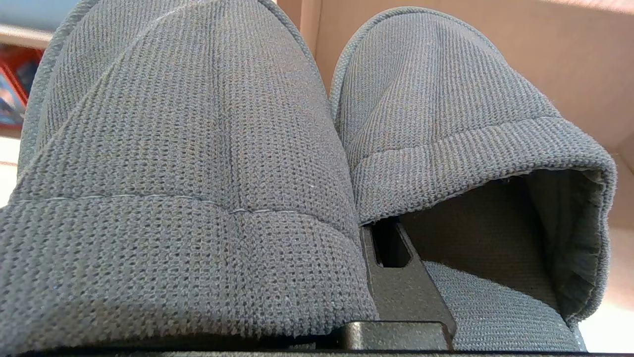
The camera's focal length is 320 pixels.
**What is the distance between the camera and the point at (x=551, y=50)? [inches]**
Estimated at 37.4 in.

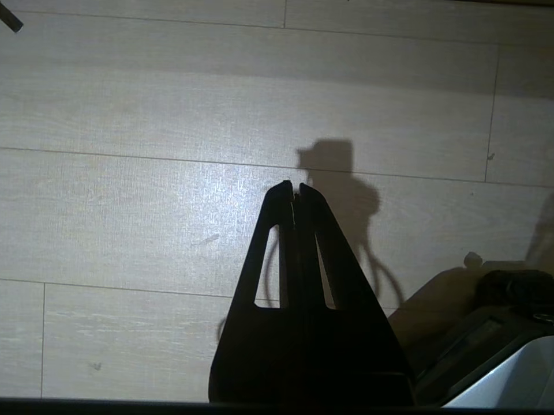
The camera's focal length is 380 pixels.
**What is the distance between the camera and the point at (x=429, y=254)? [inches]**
Estimated at 22.3 in.

